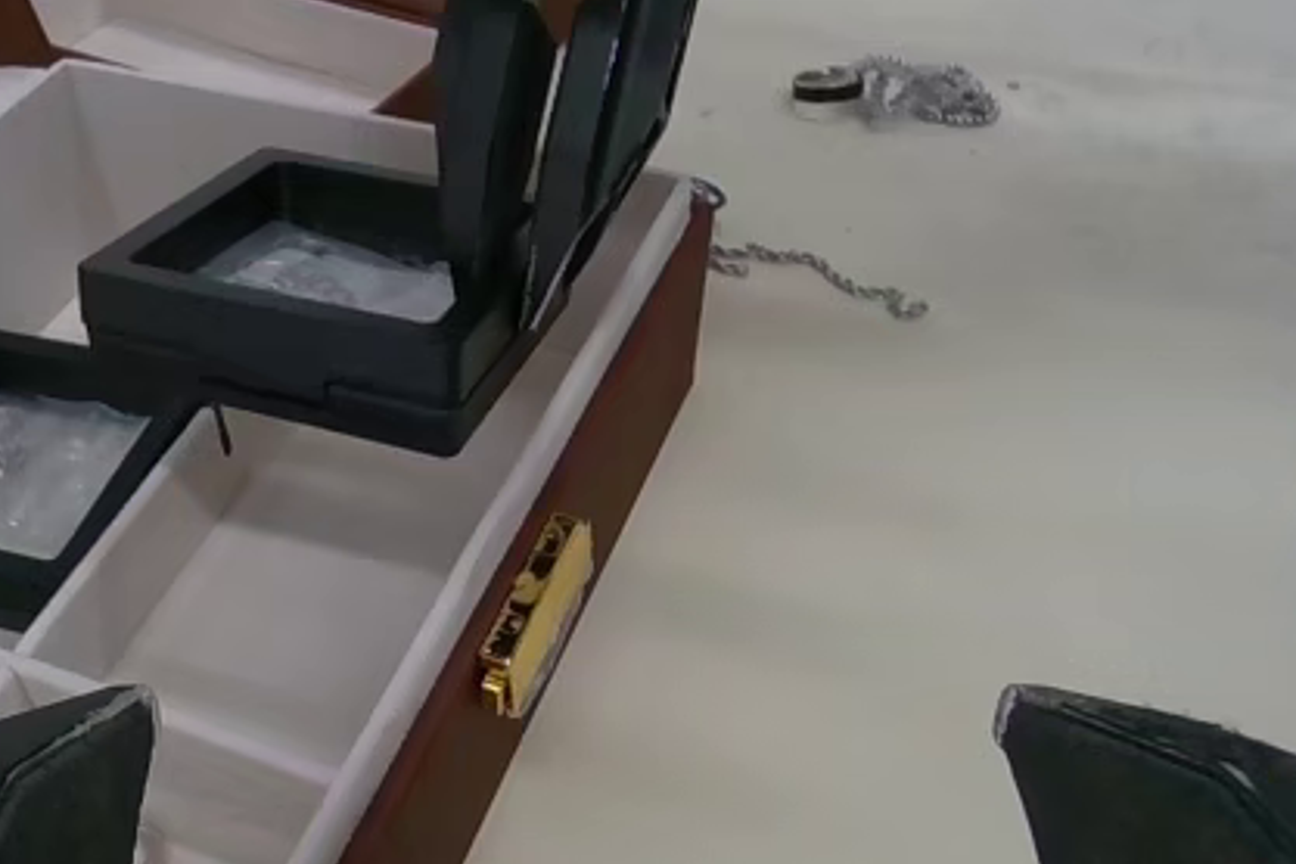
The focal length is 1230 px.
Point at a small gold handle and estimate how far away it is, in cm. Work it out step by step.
Position in the image: (523, 641)
Edges: (492, 706), (583, 522)
Apparent span = √((583 - 492)² + (706 - 522)²) = 205 px
Real span ≈ 3.5 cm
Distance from the camera = focal length × real span / apparent span = 1230 × 3.5 / 205 = 21.0 cm
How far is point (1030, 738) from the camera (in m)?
0.097
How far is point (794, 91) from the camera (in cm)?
37.9
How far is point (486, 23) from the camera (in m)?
0.192
